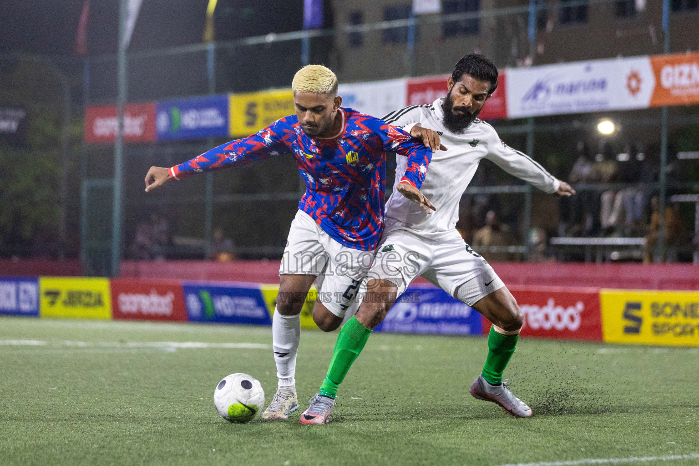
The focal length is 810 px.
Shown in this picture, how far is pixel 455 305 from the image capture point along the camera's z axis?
41.3ft

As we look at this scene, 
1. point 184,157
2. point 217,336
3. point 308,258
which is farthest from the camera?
point 184,157

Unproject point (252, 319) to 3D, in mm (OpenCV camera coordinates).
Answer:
(-1676, 1487, 14016)

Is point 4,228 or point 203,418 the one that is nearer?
point 203,418

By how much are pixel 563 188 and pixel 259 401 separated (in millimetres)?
2616

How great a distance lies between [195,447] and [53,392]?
2.36m

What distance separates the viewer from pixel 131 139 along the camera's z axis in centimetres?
2039

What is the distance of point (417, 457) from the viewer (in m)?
3.96

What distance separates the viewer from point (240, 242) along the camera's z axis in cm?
2097

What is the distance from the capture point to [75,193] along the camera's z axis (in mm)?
33281

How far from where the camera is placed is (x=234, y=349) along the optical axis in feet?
32.2

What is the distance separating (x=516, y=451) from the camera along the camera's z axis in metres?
4.11

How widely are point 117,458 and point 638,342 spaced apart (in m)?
8.94

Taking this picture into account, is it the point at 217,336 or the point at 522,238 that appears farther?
the point at 522,238

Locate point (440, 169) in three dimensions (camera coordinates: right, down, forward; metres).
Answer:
(0.60, -0.42, 5.32)

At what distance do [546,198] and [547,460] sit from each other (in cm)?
1764

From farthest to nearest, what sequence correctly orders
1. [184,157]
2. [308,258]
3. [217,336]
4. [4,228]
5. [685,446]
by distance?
[4,228] > [184,157] > [217,336] > [308,258] > [685,446]

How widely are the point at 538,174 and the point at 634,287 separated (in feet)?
30.1

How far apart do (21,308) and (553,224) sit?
12.1m

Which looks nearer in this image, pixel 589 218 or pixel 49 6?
pixel 589 218

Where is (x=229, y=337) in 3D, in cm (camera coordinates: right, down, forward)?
(-174, 152, 1182)

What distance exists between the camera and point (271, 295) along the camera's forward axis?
13.6m

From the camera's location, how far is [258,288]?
1392 centimetres
